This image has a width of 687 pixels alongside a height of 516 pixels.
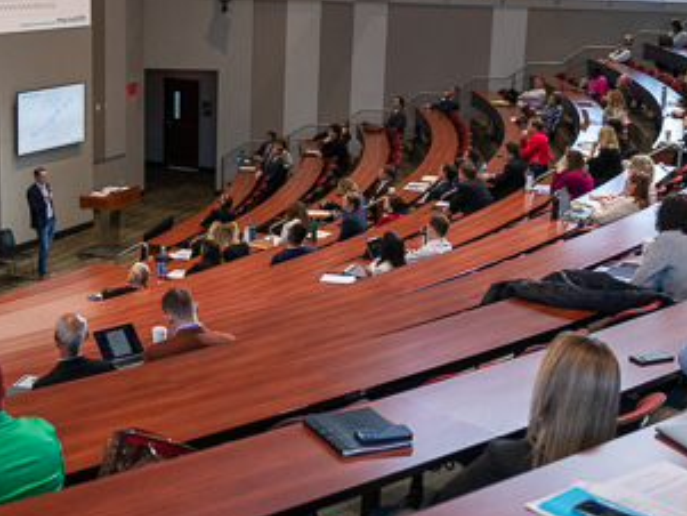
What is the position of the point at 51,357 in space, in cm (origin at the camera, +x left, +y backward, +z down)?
(161, -630, 55)

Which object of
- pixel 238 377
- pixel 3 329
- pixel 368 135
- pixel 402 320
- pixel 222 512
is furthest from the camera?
pixel 368 135

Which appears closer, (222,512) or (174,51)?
(222,512)

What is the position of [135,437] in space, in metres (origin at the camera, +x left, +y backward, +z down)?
(0.60, -3.33, 0.52)

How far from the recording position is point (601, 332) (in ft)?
14.7

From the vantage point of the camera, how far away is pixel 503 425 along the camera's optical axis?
11.1 ft

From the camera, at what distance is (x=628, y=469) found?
113 inches

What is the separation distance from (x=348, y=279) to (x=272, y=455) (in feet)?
16.0

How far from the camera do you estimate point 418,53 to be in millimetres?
19284

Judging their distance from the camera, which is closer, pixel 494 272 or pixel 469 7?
pixel 494 272

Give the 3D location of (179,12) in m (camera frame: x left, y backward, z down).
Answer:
(2.79, -19.46, -4.16)

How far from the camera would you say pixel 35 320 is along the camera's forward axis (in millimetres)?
9257

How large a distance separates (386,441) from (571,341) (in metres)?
0.57

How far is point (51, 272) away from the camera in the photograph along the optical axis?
14849 mm

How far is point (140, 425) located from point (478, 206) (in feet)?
24.7

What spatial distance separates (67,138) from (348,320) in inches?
456

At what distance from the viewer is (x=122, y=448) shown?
3.33 metres

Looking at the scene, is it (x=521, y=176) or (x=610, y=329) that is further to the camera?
(x=521, y=176)

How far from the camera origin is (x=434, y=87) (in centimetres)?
1952

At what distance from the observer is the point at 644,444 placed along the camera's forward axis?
3038mm

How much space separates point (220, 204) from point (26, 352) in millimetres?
7470

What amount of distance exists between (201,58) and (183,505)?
17566 millimetres

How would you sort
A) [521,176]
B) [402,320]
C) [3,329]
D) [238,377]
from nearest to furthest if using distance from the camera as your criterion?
[238,377] < [402,320] < [3,329] < [521,176]
